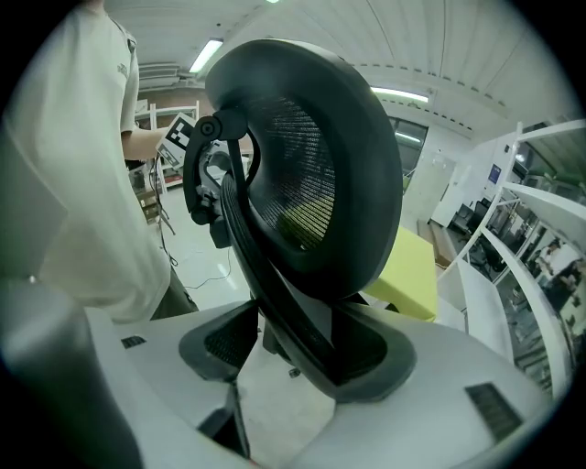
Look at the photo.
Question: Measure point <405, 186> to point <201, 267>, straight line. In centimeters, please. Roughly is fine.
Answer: Around 534 cm, point to point.

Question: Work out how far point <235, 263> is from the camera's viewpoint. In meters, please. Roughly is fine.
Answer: Roughly 1.37 m from the viewpoint.

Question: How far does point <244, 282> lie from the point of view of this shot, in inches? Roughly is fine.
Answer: Around 48 in.

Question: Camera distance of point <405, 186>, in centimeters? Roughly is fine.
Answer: About 355 cm.

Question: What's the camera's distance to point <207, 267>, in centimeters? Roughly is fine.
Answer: Estimated at 127 cm.

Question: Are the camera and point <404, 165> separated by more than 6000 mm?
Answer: nope

